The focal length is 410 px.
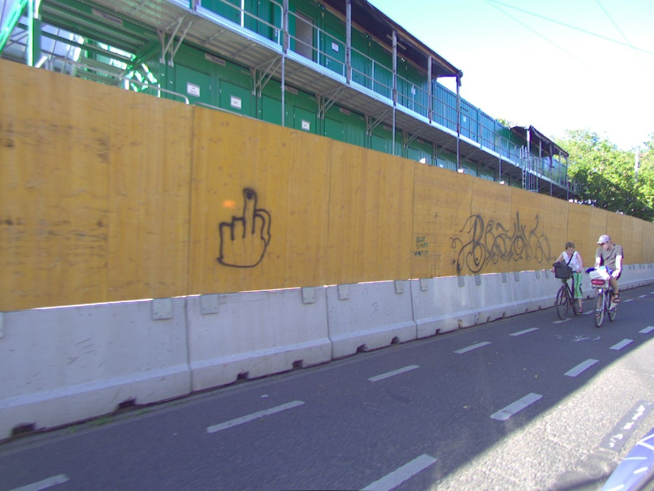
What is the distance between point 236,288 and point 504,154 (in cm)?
1971

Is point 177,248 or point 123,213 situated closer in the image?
point 123,213

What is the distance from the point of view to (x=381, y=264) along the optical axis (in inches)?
260

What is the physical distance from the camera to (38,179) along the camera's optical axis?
3.52 meters

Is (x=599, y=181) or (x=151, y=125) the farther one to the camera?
(x=599, y=181)

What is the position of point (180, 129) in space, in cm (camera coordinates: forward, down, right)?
(430, -118, -156)

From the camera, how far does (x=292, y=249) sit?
5.36 metres

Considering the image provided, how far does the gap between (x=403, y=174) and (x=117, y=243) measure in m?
4.56

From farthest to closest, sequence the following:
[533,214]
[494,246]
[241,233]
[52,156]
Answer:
[533,214]
[494,246]
[241,233]
[52,156]

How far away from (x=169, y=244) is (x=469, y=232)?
20.1 feet

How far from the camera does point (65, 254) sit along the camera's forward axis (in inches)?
145

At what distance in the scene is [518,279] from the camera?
9997mm

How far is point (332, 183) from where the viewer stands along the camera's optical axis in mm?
5748

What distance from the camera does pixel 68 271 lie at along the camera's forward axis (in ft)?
12.2

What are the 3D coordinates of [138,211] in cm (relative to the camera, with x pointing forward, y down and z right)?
(410, -34, -191)

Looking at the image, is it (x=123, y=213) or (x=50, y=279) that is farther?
(x=123, y=213)

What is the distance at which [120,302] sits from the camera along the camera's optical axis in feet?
13.1

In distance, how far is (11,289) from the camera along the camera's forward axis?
344 cm

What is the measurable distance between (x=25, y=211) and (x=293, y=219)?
2.84 m

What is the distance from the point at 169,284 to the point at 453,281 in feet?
18.1

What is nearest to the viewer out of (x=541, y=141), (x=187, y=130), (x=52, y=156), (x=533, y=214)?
(x=52, y=156)

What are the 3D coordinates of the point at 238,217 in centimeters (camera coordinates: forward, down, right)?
(476, -32, -104)

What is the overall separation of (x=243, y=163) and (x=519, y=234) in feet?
25.5
